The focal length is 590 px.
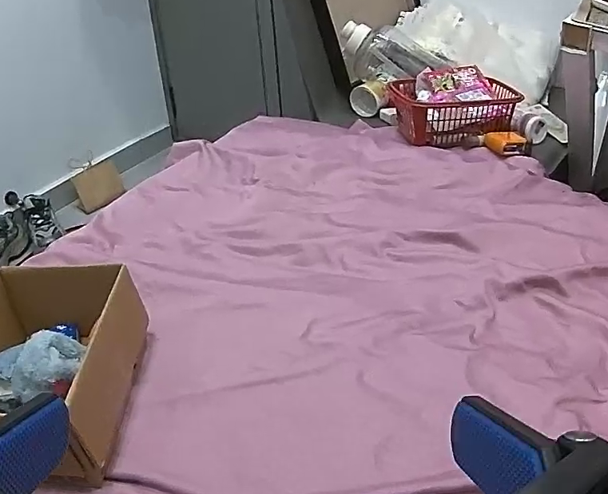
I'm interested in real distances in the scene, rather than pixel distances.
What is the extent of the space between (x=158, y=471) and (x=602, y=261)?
49.8 centimetres

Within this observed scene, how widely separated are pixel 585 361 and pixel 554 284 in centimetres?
9.8

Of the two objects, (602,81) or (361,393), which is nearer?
(361,393)

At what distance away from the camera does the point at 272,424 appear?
485 mm

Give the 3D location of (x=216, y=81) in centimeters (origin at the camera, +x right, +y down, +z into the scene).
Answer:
(-26.7, -52.0, 180.3)

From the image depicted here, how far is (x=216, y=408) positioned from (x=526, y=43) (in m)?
0.98

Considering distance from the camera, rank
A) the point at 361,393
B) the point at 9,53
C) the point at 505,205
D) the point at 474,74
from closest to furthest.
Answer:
the point at 361,393 → the point at 505,205 → the point at 474,74 → the point at 9,53

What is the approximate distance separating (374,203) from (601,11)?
0.44 meters

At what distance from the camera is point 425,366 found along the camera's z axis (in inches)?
20.46

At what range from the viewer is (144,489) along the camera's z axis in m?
0.44

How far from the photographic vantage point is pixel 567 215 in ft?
2.28

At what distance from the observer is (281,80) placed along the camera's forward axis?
164.8 cm

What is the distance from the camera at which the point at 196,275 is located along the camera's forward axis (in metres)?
0.67

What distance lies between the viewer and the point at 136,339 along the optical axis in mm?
546

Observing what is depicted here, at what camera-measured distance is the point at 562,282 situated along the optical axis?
583mm

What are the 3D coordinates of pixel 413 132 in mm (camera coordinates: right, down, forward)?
(171, -177, 907)

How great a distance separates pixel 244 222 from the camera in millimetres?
749

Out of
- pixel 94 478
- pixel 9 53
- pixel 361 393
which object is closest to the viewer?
pixel 94 478

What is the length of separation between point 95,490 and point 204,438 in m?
0.10

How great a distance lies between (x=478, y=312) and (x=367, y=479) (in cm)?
21.6

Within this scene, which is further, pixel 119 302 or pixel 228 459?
pixel 119 302

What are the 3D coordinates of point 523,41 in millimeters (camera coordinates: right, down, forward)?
(453, -418, 1112)

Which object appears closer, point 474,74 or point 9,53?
point 474,74
